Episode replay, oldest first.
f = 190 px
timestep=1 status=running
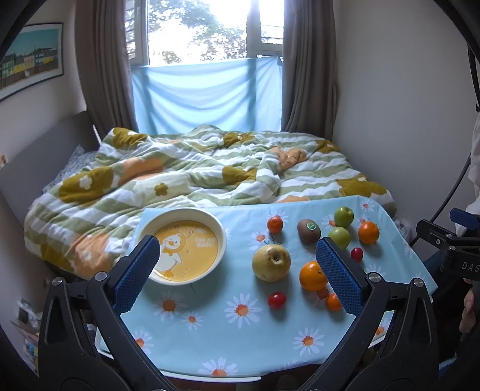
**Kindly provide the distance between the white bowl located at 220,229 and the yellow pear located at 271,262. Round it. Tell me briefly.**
approx 14 cm

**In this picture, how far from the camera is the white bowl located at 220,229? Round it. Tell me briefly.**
38 cm from the camera.

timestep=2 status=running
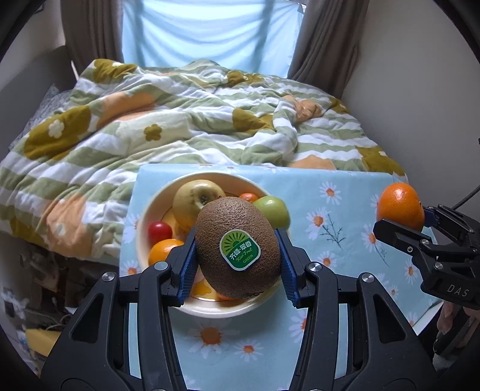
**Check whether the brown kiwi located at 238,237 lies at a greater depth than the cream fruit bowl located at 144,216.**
Nope.

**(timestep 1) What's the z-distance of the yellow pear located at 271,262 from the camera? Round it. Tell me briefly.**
Depth: 29 cm.

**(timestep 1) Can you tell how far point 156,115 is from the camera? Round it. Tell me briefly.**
About 148 cm from the camera.

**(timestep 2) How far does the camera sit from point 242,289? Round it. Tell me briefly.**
9 cm, roughly.

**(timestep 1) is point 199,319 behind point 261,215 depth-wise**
Nope.

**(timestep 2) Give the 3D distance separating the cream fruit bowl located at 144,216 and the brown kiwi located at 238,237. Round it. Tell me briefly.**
Roughly 18 cm.

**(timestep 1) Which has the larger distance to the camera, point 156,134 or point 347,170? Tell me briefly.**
Point 156,134, by depth.

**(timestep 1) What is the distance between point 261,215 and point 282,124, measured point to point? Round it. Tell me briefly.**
The distance is about 127 cm.

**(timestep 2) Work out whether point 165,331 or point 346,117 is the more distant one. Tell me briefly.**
Looks like point 346,117.

